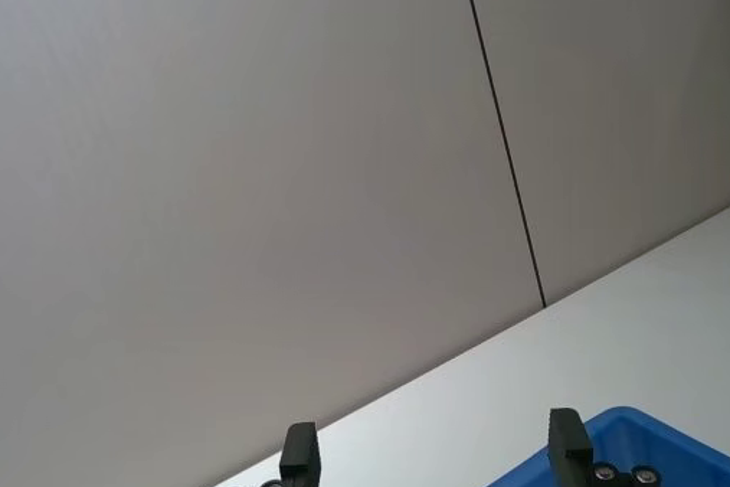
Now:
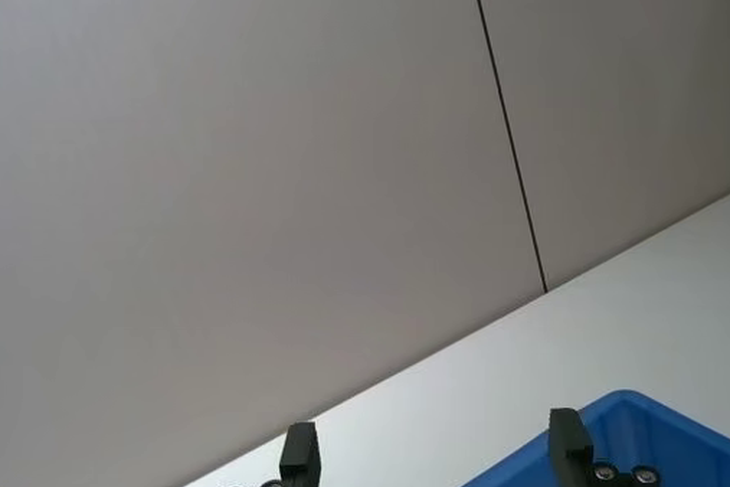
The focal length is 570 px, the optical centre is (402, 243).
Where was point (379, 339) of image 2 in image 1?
[379, 353]
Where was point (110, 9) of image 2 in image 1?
[115, 29]
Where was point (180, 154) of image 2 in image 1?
[183, 172]
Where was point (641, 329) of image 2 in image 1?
[640, 344]
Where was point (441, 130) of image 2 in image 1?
[441, 146]
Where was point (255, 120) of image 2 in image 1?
[257, 137]
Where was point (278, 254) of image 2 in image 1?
[279, 269]
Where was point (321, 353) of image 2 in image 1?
[322, 368]
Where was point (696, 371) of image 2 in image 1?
[695, 386]
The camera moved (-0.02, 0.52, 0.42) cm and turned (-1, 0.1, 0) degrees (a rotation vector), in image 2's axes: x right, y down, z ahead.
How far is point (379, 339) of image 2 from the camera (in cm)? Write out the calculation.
Same point in image 1: (379, 353)
Lens distortion: small
With the camera's turn undone = (379, 353) rotated by (1, -0.1, 0) degrees = (378, 343)
Disparity in y = 343 - 339 = 4 px, too small to triangulate
Estimated depth: about 56.7 cm
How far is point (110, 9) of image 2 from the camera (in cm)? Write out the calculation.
Same point in image 1: (115, 29)
Lens distortion: small
With the camera's turn undone = (115, 29) rotated by (1, -0.1, 0) degrees = (112, 17)
Disparity in y = 17 - 9 = 8 px, too small to triangulate
Estimated depth: about 42.3 cm
